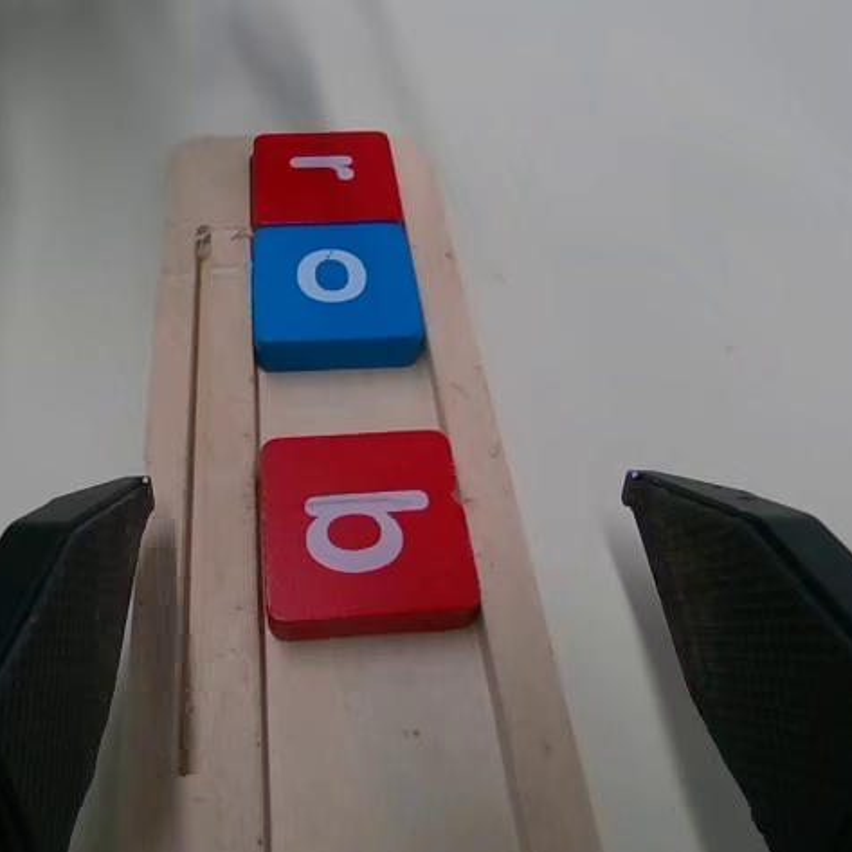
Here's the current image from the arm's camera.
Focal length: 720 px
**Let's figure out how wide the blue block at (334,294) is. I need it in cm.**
3.2 centimetres.

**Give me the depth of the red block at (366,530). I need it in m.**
0.111 metres.

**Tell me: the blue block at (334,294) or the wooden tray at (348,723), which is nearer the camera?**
The wooden tray.

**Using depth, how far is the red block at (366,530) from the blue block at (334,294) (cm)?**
4.9 centimetres.

